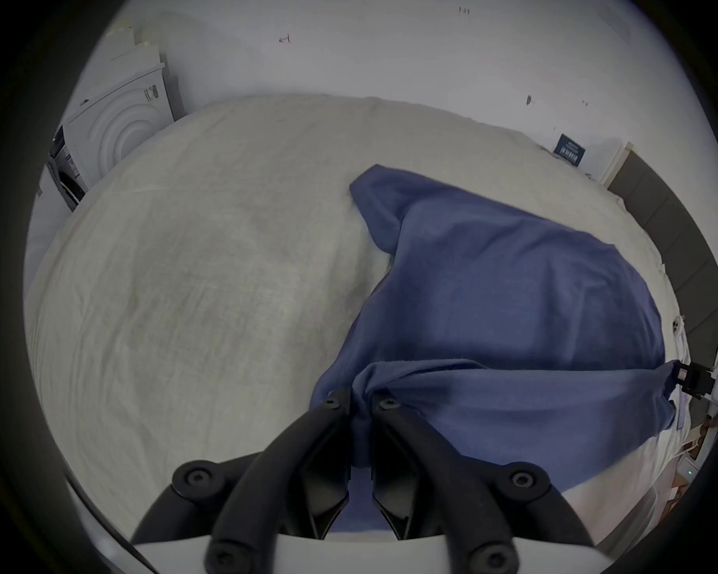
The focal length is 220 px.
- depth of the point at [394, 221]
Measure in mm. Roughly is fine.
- I'd say 193 millimeters.
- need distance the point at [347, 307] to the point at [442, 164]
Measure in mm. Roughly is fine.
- ~278 millimeters
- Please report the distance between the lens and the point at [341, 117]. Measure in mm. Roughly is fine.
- 394 millimeters.
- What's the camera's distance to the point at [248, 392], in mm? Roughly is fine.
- Roughly 125 millimeters from the viewpoint.
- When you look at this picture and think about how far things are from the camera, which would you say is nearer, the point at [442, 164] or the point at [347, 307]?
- That's the point at [347, 307].
